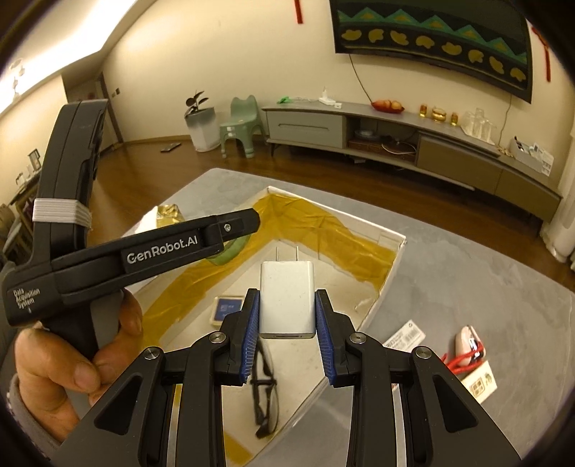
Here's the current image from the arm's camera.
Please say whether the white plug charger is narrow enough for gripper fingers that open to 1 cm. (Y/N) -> N.
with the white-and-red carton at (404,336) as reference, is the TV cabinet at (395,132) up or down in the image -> up
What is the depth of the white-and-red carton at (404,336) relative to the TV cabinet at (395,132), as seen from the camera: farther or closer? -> closer
